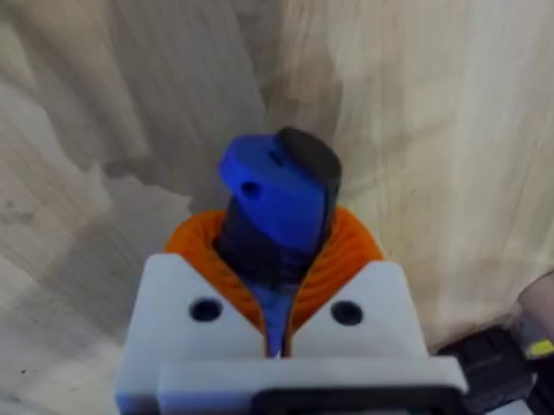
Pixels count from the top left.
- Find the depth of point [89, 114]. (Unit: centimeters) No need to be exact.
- Point [89, 114] sits about 16 centimeters away.
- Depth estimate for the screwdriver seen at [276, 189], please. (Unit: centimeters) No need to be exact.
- 16 centimeters.
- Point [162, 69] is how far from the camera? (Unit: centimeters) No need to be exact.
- That's 16 centimeters.
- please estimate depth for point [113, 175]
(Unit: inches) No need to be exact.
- I'd say 7 inches.
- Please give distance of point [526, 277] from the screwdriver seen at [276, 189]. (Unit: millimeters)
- It comes to 334 millimeters.
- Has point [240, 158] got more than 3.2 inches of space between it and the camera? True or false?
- True.
